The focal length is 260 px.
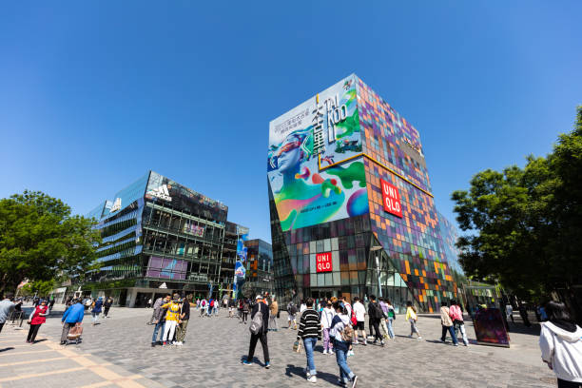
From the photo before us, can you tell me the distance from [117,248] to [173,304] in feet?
181

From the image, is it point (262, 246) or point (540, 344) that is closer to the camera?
point (540, 344)

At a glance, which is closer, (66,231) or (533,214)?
(533,214)

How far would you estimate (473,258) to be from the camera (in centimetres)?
2525

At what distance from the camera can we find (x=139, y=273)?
1821 inches

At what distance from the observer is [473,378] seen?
7.07 m

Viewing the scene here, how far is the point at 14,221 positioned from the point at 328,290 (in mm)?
36314

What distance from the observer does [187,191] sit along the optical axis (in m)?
58.9

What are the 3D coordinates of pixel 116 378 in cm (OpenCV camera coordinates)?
(-410, 434, 605)

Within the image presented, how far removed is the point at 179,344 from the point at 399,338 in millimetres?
11492

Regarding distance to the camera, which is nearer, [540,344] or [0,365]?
[540,344]

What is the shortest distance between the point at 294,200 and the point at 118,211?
43.1 metres

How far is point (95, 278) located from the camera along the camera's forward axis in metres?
59.0

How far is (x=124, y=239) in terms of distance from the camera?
53750 millimetres

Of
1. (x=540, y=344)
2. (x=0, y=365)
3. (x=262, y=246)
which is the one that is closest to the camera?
(x=540, y=344)

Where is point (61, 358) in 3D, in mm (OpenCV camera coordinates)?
(-7071, 5080, 7938)

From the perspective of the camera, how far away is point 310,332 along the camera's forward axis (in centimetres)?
711

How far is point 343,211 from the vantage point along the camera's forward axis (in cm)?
3894

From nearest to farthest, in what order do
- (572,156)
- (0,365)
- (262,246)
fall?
(0,365) < (572,156) < (262,246)

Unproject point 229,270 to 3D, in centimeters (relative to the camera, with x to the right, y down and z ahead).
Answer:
(-1584, 1977, 6656)

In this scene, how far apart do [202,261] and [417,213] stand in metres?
45.8

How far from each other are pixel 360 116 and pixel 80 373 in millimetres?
43448

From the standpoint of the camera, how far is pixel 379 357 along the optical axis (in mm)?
9625
